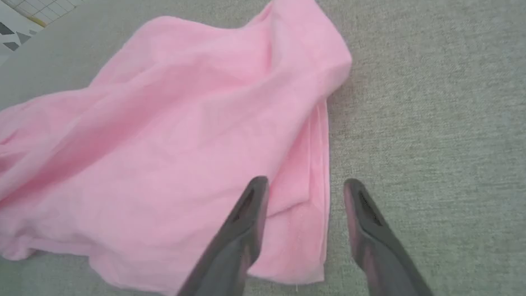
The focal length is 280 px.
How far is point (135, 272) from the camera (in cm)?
14.0
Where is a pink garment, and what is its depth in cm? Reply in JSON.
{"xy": [110, 167], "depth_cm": 15.9}
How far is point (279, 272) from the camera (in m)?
0.127
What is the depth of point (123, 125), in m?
0.158
